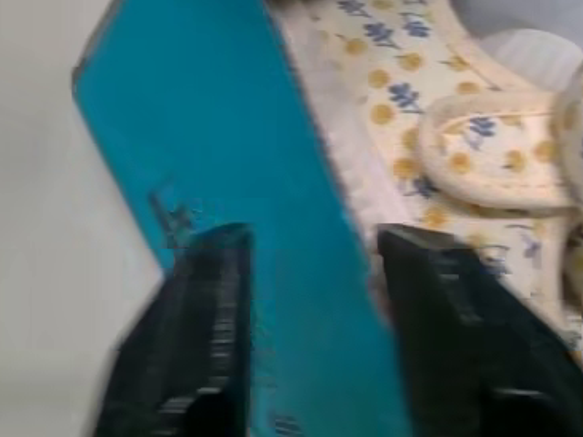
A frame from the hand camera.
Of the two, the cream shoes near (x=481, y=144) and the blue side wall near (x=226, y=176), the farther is the cream shoes.
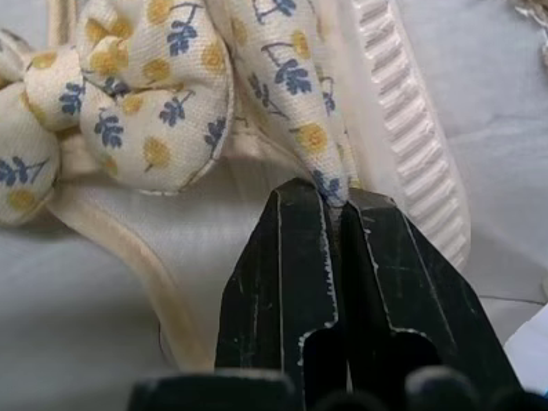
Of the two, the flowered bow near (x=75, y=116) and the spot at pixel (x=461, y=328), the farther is the flowered bow near (x=75, y=116).
